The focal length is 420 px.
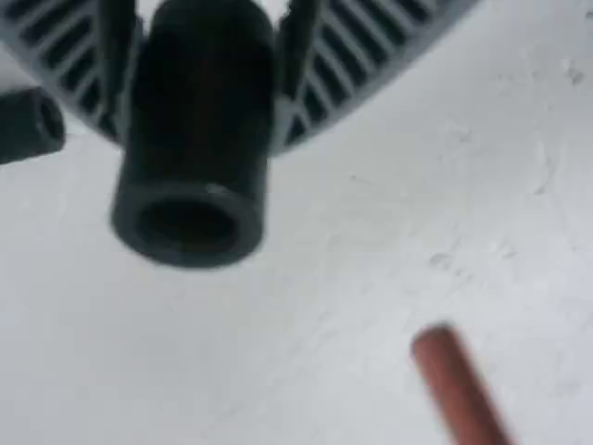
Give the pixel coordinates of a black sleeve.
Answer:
[195,139]

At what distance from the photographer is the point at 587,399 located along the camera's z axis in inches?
7.47
